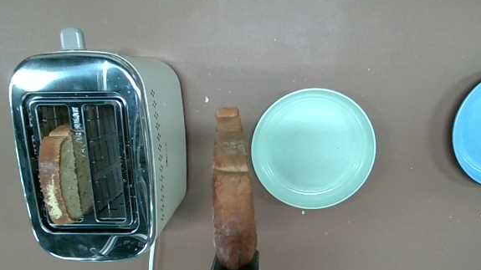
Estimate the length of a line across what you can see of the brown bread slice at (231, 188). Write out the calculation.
True size ≈ 1.8 cm
Endpoints: (213, 190), (252, 187)
Size in pixels = √((252 - 213)² + (190 - 187)²) = 39 px
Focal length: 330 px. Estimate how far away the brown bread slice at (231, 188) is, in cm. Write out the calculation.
Distance = focal length × true size / size in pixels = 330 × 1.8 / 39 = 15.2 cm
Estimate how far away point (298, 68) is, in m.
0.513
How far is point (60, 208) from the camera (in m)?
0.331
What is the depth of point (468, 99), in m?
0.502
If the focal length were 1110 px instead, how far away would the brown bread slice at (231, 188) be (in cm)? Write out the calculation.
Distance = focal length × true size / size in pixels = 1110 × 1.8 / 39 = 51.2 cm
